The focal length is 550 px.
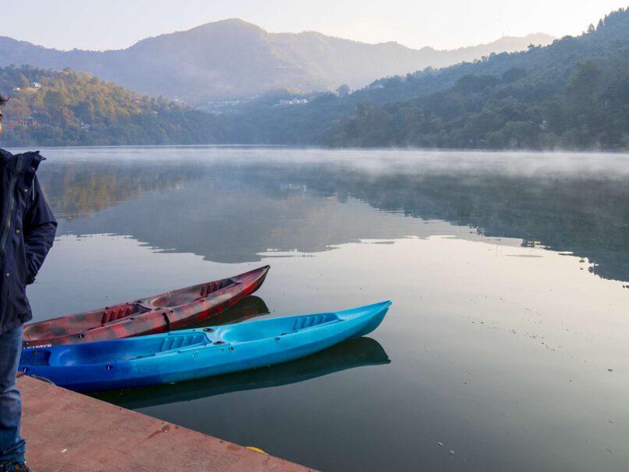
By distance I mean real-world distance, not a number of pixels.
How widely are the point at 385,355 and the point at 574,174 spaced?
47.8 m

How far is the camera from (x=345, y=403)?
8.07 m

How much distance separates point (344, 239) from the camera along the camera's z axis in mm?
20102

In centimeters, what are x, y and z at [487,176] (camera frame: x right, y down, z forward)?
(1513, -534, 4904)

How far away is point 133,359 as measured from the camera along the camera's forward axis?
7637 mm

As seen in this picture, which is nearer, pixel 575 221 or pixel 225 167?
pixel 575 221

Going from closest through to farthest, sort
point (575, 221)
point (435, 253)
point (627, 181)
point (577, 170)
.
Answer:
point (435, 253) → point (575, 221) → point (627, 181) → point (577, 170)

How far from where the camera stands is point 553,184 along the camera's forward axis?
4132 cm

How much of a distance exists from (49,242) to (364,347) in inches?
285

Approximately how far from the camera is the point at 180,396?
7971 millimetres

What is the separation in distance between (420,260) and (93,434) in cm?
1346

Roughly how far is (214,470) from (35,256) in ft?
6.79

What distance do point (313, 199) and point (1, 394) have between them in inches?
1148

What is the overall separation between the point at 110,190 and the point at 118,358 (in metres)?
31.8

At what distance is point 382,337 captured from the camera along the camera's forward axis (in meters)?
10.5

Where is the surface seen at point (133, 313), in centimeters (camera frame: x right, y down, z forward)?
(-319, 134, 963)

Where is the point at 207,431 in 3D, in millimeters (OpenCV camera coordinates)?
(-1384, 2455, 7201)

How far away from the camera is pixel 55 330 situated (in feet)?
28.5

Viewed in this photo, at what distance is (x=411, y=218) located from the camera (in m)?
25.5

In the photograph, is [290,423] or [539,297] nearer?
[290,423]

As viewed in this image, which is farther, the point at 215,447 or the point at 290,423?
the point at 290,423

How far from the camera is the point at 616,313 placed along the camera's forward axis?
12288mm

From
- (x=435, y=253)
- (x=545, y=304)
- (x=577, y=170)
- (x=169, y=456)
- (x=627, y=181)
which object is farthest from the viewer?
(x=577, y=170)
